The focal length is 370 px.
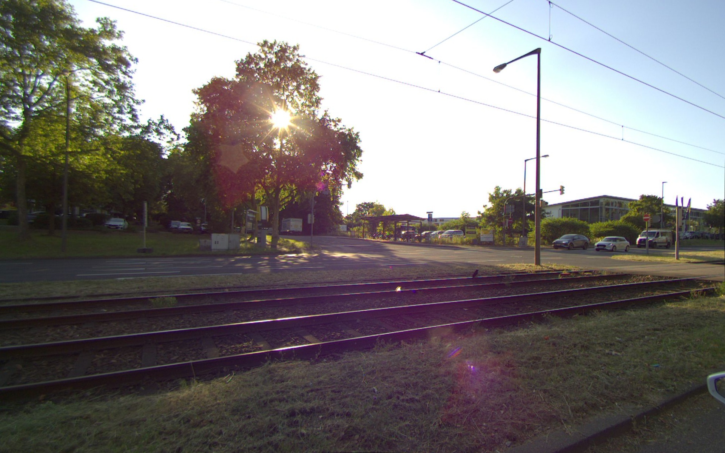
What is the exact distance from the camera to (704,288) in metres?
10.7

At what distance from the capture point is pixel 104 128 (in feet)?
87.7

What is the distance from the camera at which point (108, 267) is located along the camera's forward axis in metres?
14.3

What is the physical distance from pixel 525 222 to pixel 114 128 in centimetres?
4448

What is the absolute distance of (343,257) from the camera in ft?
70.6

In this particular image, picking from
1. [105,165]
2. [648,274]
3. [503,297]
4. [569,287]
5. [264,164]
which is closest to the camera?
[503,297]

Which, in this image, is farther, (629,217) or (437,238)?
(629,217)

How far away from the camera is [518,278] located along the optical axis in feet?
38.6

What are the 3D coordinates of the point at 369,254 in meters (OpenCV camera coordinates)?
(0.29, 1.59, 24.58)

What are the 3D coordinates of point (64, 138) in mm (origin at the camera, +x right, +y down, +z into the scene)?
(-18376, -5340, 22733)

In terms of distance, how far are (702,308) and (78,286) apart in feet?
42.0

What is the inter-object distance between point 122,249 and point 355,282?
19802 millimetres

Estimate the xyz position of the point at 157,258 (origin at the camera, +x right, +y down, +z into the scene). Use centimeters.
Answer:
(-1098, 148, 1965)

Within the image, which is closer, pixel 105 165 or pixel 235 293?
pixel 235 293

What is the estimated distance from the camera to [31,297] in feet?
24.9

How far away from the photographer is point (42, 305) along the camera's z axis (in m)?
7.12

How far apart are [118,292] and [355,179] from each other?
136ft

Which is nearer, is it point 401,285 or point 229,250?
point 401,285

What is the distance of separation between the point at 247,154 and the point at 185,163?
12.4m

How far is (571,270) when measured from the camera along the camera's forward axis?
15093 millimetres

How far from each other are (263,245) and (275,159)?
11600 mm

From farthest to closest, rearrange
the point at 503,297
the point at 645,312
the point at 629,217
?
the point at 629,217 > the point at 503,297 > the point at 645,312

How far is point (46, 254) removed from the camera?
20.7 m
